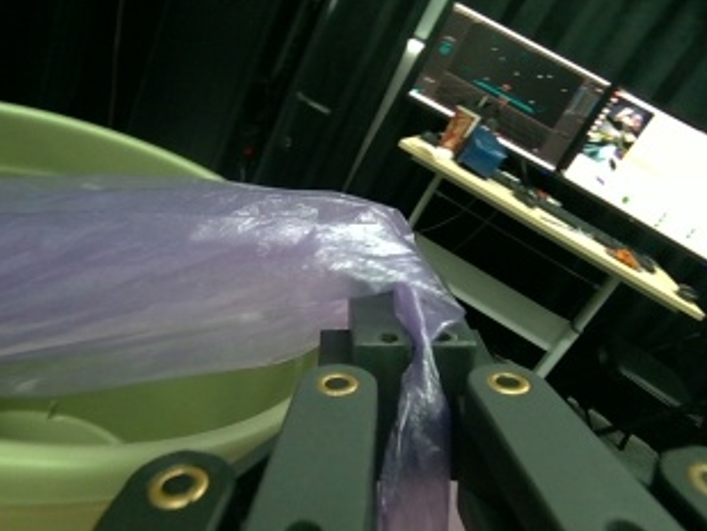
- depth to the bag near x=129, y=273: 0.4 ft
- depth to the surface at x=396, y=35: 6.5 ft
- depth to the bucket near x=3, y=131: 0.8 ft
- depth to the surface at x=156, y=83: 5.0 ft
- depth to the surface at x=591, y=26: 5.8 ft
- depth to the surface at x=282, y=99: 5.1 ft
